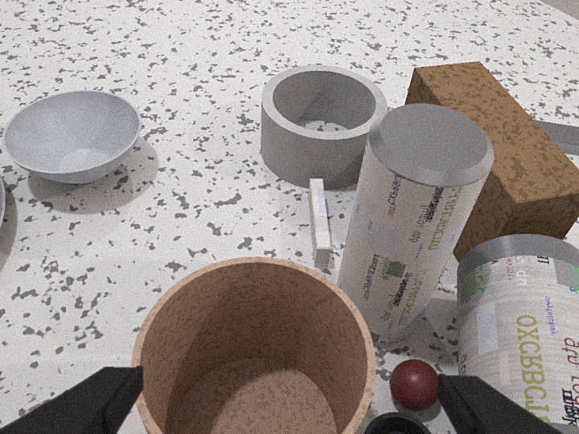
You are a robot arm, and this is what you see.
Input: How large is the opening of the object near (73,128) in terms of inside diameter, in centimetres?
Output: 8.8
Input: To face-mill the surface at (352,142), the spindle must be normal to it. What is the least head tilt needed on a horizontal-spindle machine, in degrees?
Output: 0
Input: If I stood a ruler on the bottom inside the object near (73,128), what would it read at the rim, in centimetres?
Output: 3.4
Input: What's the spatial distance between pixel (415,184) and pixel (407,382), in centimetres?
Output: 11.1
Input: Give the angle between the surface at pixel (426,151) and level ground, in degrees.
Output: 0
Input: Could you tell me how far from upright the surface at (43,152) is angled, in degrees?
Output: 43
